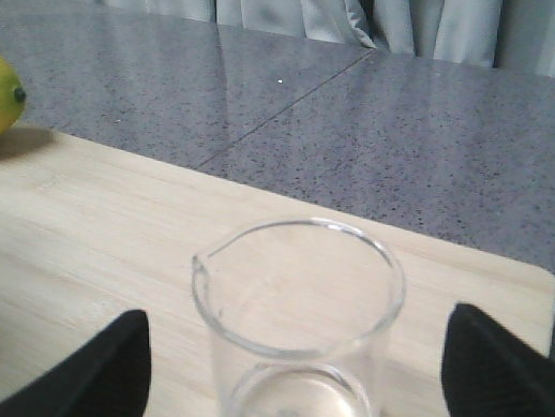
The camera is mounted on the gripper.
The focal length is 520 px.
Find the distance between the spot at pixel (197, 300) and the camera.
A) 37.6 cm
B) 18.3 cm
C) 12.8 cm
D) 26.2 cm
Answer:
C
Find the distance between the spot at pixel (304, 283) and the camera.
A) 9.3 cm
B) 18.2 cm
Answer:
B
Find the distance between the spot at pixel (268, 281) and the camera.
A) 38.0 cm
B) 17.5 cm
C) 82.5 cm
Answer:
B
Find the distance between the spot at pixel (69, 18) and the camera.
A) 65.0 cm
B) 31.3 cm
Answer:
A
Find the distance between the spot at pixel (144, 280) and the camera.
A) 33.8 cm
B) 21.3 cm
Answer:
B
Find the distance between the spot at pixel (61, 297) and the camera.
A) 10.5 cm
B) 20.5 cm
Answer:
B
